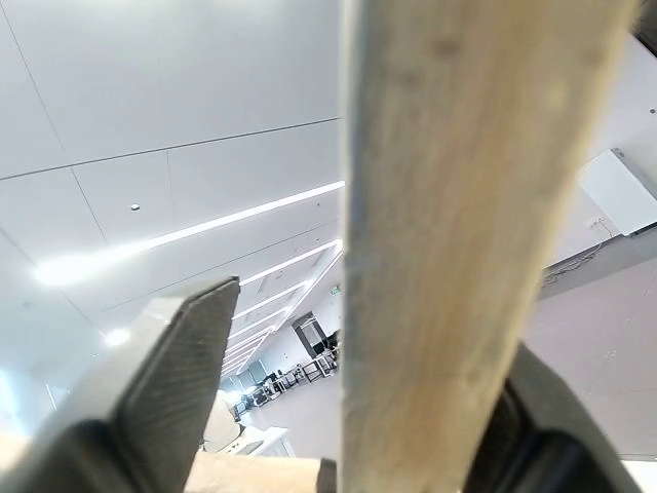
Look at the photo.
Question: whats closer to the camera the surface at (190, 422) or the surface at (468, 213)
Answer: Between the surface at (190, 422) and the surface at (468, 213), the one closer to the camera is the surface at (468, 213).

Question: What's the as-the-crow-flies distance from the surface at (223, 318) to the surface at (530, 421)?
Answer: The 3D distance between the surface at (223, 318) and the surface at (530, 421) comes to 7.3cm.

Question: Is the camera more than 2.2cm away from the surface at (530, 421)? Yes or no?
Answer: Yes

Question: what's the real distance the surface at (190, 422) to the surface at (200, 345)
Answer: The distance of the surface at (190, 422) from the surface at (200, 345) is about 1.7cm.

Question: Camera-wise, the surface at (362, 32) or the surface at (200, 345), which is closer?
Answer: Of the surface at (200, 345) and the surface at (362, 32), the one nearer the lens is the surface at (362, 32).

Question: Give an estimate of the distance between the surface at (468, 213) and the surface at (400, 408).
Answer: The distance of the surface at (468, 213) from the surface at (400, 408) is about 3.8cm.

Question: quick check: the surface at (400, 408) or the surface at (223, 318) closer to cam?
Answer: Looking at the surface at (400, 408) and the surface at (223, 318), the camera sits closer to the surface at (400, 408).

